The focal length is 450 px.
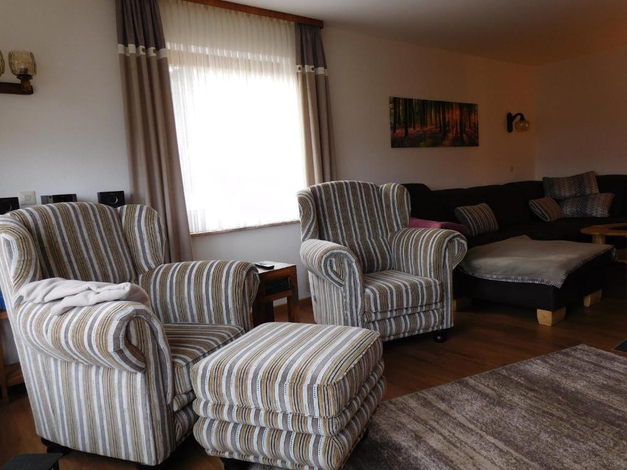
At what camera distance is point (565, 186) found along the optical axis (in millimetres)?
5207

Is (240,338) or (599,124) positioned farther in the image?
(599,124)

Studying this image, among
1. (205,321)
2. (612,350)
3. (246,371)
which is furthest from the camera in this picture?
(612,350)

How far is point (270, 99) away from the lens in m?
3.64

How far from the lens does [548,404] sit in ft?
6.29

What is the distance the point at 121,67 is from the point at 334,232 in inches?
67.4

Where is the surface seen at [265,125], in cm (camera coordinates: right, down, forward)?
(-39, -88, 362)

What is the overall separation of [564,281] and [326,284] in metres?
1.45

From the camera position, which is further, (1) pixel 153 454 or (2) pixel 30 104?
(2) pixel 30 104

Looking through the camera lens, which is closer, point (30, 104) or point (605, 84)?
point (30, 104)

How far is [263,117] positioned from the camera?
3.61 metres

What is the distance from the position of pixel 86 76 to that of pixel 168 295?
5.32 ft

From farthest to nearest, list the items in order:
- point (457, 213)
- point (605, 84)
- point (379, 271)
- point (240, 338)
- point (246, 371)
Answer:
point (605, 84) → point (457, 213) → point (379, 271) → point (240, 338) → point (246, 371)

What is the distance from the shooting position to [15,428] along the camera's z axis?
2.06 metres

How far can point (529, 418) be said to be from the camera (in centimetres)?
182

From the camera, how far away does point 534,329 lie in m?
2.82

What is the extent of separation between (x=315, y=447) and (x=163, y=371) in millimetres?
602

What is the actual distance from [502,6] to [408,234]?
7.24 feet

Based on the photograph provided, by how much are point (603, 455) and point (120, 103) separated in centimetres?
310

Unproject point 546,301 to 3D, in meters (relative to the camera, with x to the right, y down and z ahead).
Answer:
(1.44, 0.41, 2.79)

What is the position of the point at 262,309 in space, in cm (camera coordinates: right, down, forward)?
(-30, 44, 266)

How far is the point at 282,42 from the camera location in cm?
370

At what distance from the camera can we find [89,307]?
1.51 metres
